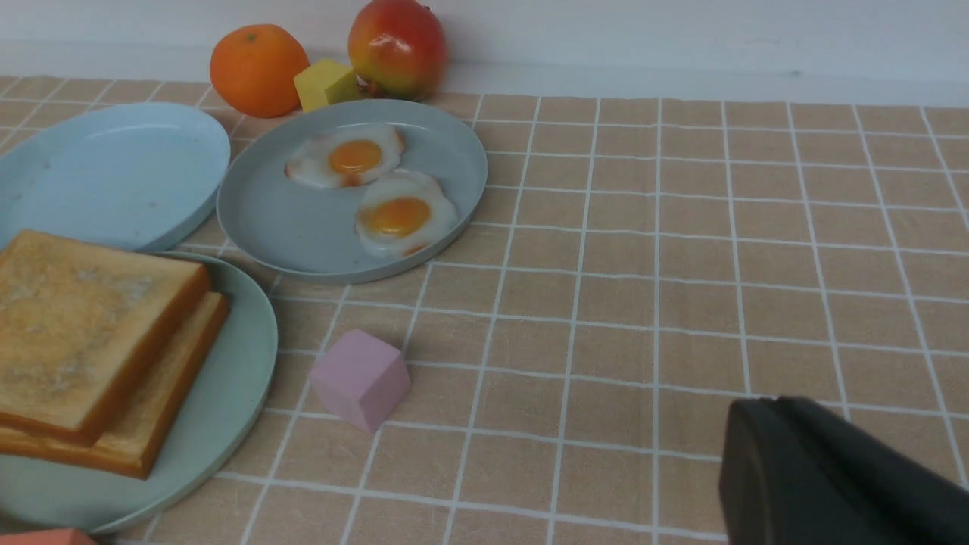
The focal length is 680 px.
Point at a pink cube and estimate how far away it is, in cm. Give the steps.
Pixel: (358, 373)
Opposite edges: (333, 412), (387, 344)
Span in pixels = sqrt((387 - 333)^2 + (412 - 344)^2) = 87 px
Real span ≈ 4.7 cm
Depth = focal length * real span / span in pixels = 680 * 4.7 / 87 = 36.7 cm
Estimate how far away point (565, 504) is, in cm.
33.1
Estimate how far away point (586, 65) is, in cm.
58.4
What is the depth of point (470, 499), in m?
0.335
